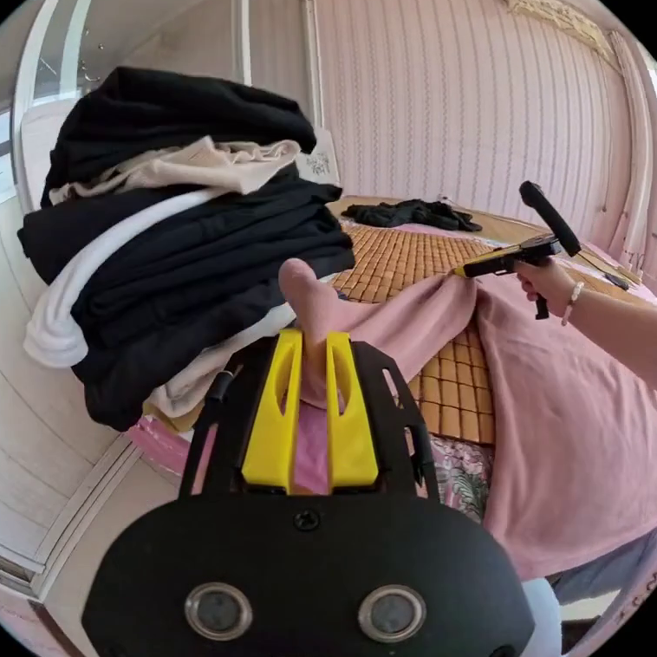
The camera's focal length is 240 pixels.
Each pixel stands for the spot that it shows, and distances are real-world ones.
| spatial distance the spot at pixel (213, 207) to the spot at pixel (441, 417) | 14.3 inches. |
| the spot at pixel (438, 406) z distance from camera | 12.0 inches. |
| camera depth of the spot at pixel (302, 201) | 10.5 inches. |
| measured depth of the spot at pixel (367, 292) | 22.0 inches. |
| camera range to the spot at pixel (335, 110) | 61.6 inches. |
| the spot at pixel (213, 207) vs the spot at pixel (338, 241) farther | The spot at pixel (338, 241). |
